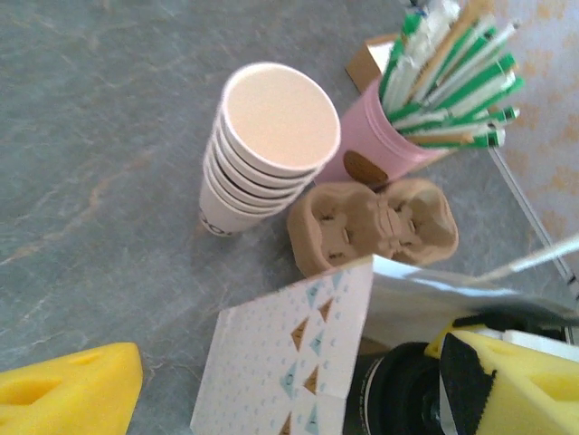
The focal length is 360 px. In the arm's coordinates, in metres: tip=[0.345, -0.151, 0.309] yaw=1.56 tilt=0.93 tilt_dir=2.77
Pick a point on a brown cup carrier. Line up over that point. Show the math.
Brown cup carrier: pixel (342, 222)
Going straight down, the gripper lands at: (163, 362)
Error right in the image: about 0.184 m
Error up in the image: about 0.158 m
Image right, in the arm's axes = (cos(yaw), sin(yaw)) = (cos(1.56), sin(1.56)) = (0.011, 1.000)
Image up, in the arm's axes = (-sin(yaw), cos(yaw)) = (-1.000, 0.011)
Move = error right * image right + error up * image up = 0.184 * (0.011, 1.000) + 0.158 * (-1.000, 0.011) = (-0.156, 0.186) m
Goal = tip + move = (0.345, -0.151) + (-0.156, 0.186) = (0.189, 0.035) m
Distance to move = sqrt((-0.156)^2 + 0.186^2) = 0.243 m
Lined up already (within 0.02 m)? 0.243 >= 0.02, so no
